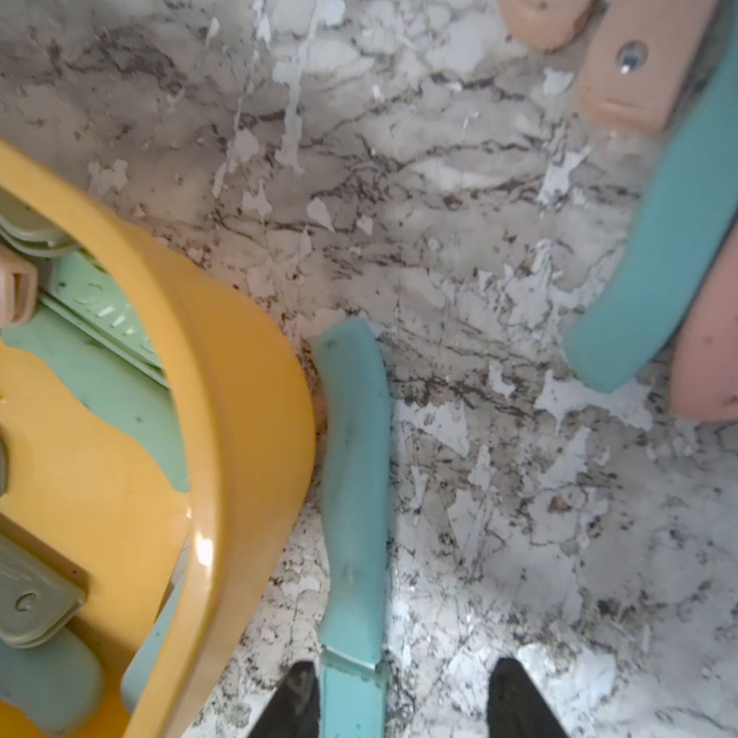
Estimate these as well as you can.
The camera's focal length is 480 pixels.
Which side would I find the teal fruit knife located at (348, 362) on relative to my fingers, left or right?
Left.
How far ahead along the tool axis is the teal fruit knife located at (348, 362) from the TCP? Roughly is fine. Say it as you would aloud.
Five centimetres.
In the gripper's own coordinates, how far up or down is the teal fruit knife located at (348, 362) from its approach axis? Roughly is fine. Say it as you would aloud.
Up five centimetres.
